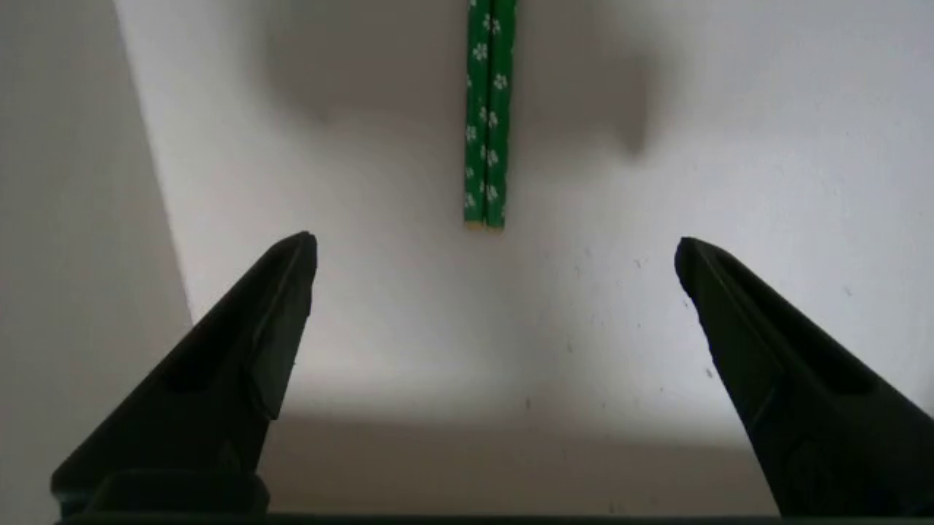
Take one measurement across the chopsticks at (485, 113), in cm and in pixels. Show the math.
Real size ~ 1.3 cm
Endpoints: (466, 112), (509, 115)
Size in pixels = sqrt((509 - 466)**2 + (115 - 112)**2) = 43 px
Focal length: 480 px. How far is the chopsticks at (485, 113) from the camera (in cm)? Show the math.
Distance from the camera = focal length * real size / size in pixels = 480 * 1.3 / 43 = 14.5 cm
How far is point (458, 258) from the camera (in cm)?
17.7
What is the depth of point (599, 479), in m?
0.21
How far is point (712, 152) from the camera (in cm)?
15.7
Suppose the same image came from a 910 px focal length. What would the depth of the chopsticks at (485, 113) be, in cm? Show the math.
Distance from the camera = focal length * real size / size in pixels = 910 * 1.3 / 43 = 27.5 cm
